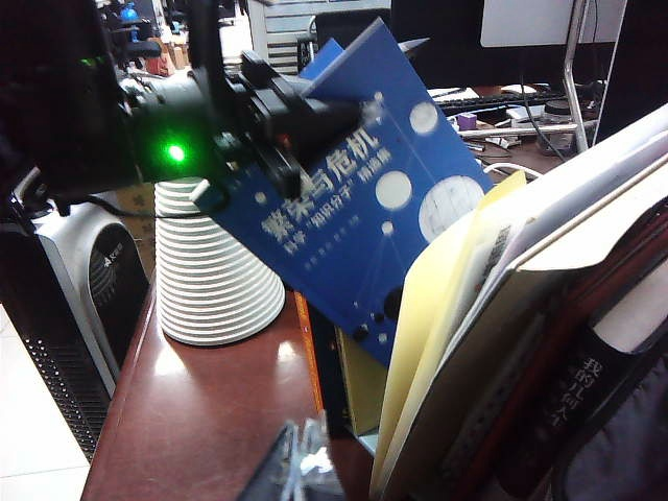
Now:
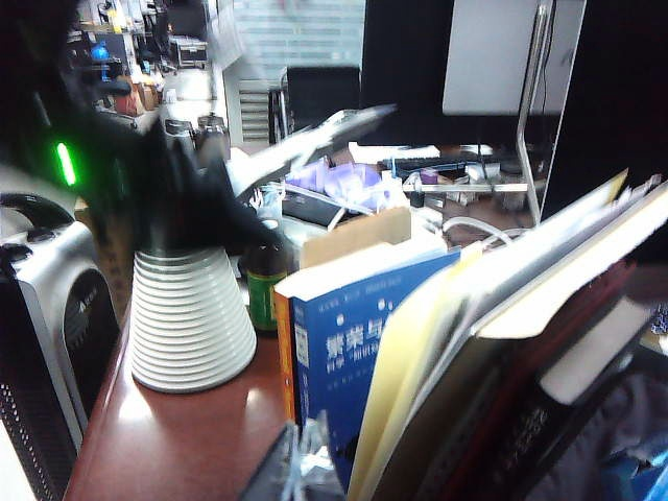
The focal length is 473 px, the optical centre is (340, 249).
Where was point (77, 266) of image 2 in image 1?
[100, 221]
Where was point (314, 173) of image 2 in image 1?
hidden
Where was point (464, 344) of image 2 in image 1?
[504, 281]
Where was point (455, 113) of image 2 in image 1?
[495, 45]
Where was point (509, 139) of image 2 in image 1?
[555, 78]
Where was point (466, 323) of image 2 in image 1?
[505, 258]
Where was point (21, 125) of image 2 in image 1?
moved
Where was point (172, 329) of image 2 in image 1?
[198, 282]
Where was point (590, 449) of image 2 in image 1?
[649, 403]
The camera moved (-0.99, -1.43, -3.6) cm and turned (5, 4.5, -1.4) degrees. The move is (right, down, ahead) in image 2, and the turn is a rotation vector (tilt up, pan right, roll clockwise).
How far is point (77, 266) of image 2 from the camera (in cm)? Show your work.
In image 1: (100, 221)
Lens distortion: small
With the camera's turn undone = (100, 221) rotated by (-5, -4.5, 1.4) degrees = (52, 255)
Shift in x = 52 - 77 = -25 px
Pixels from centre = 52 - 340 = -288 px
Depth = (focal length · move right - pixels from centre · move ahead) / shift = (473 · (-0.99) - (-288) · (-3.6)) / (-25) = (-468.27 - 1036.8) / (-25) = -1505.07 / (-25) = 60.2 cm
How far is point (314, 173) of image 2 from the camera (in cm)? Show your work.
In image 1: hidden, so can't triangulate
Depth by eye ≈ 115.3 cm
